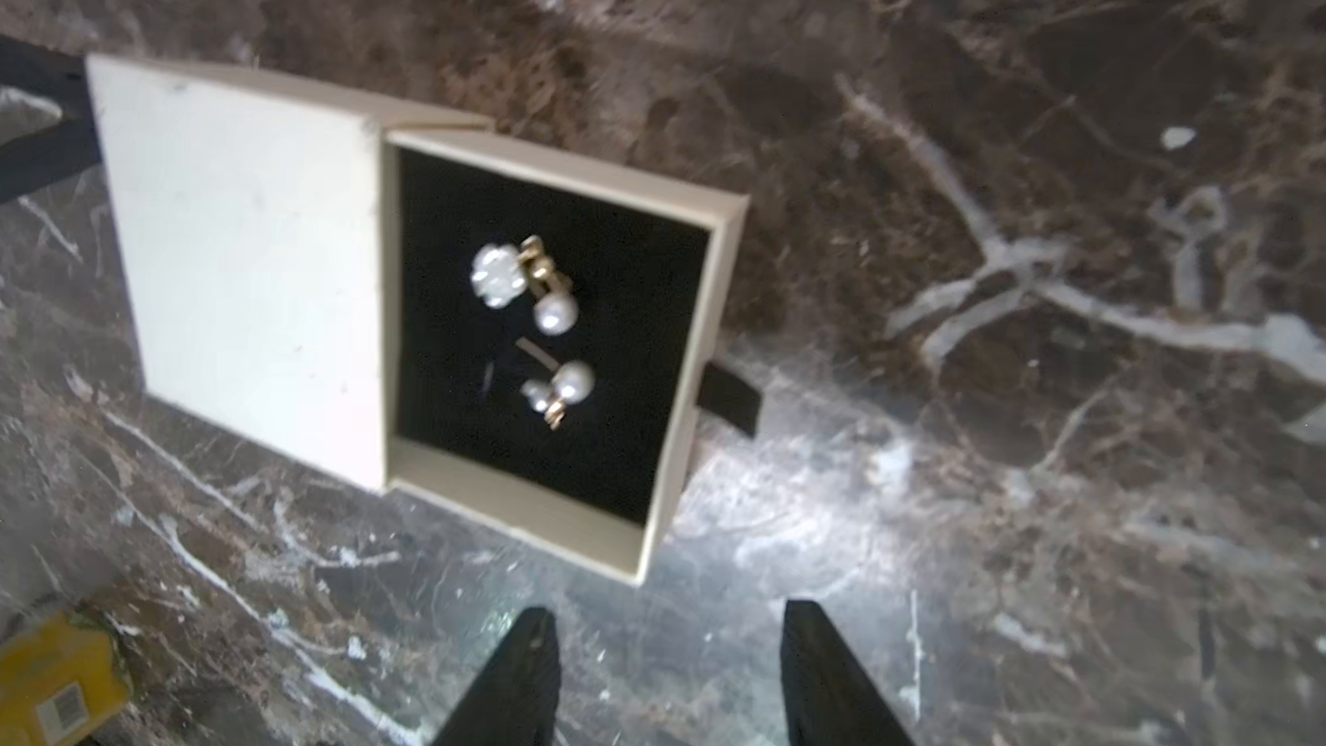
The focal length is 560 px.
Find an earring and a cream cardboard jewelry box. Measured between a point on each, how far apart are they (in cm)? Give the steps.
Earring: pixel (507, 271), depth ≈ 11.6 cm
Cream cardboard jewelry box: pixel (251, 163), depth ≈ 11.4 cm
Offset across the image ≈ 5.6 cm
Depth offset = 11.6 − 11.4 = 0.2 cm
Straight-line distance = √(offset across the image² + depth offset²) = √(5.6² + 0.2²) = 5.6 cm
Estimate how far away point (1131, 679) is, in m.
0.12
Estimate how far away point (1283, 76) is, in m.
0.09
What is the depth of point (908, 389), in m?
0.12
